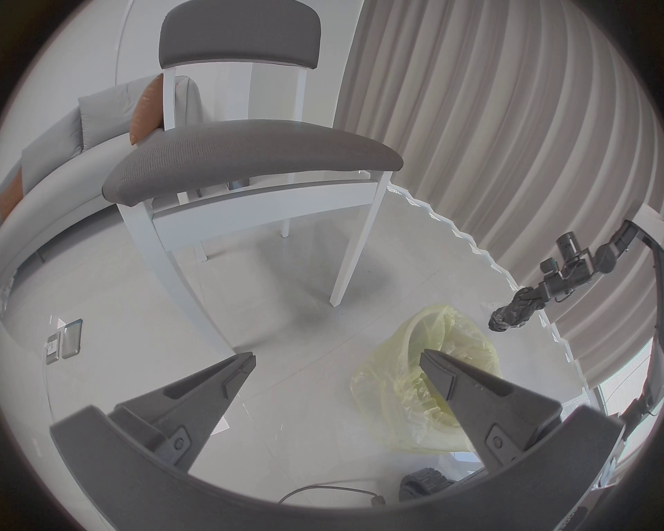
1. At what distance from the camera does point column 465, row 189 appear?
approx. 105.4 cm
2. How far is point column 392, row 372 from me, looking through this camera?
approx. 22.1 cm
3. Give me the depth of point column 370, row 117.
approx. 138.8 cm
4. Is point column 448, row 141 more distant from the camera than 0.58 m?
yes
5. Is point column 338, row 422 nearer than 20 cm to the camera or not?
no
